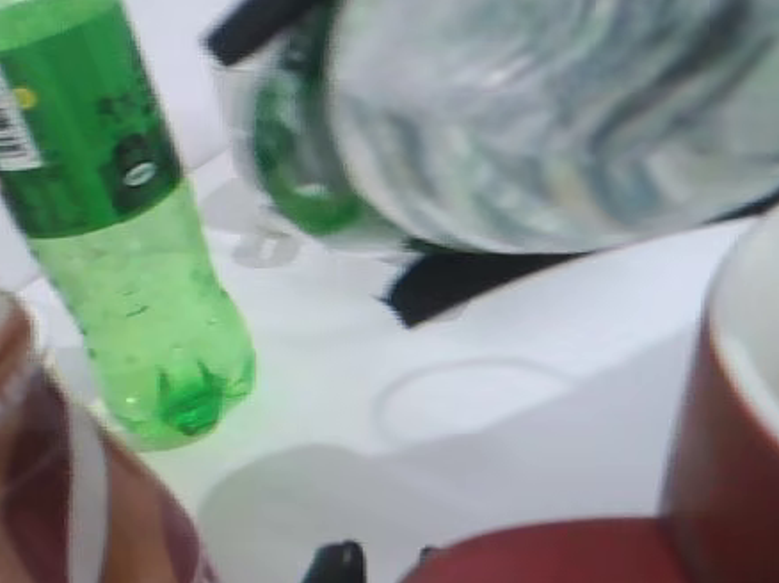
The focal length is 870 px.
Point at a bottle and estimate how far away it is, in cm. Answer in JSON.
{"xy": [38, 63], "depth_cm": 24.7}
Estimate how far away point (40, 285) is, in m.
0.477
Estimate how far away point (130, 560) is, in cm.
17.3
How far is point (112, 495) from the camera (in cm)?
17.1
